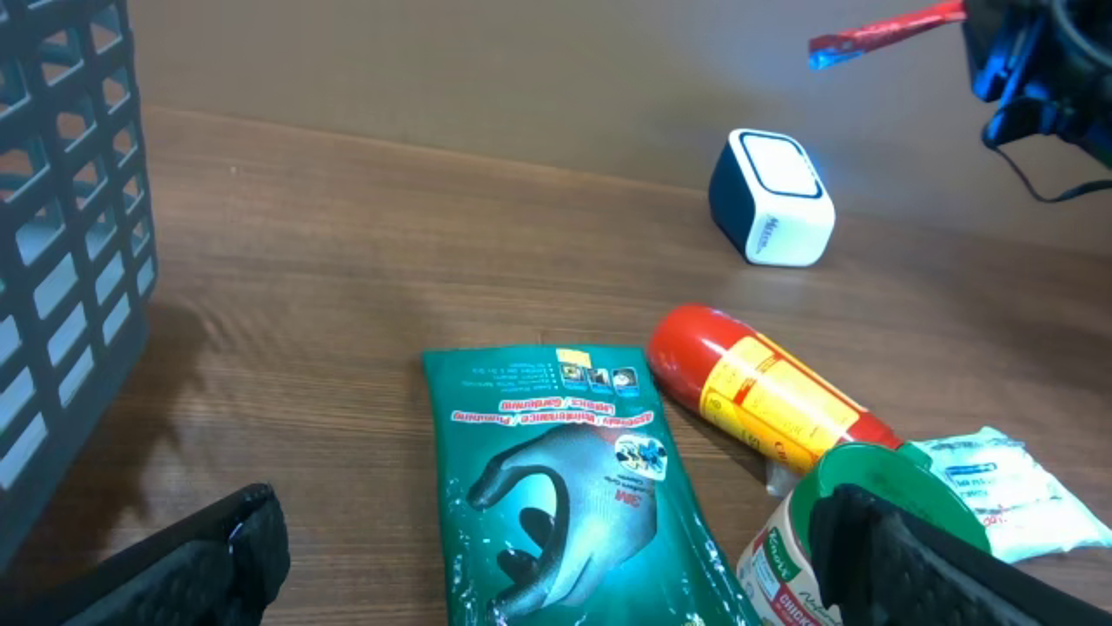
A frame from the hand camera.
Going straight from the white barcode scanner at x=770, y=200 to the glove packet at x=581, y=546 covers 377 mm.
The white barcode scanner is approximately 119 mm in width.
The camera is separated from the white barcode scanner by 506 mm.
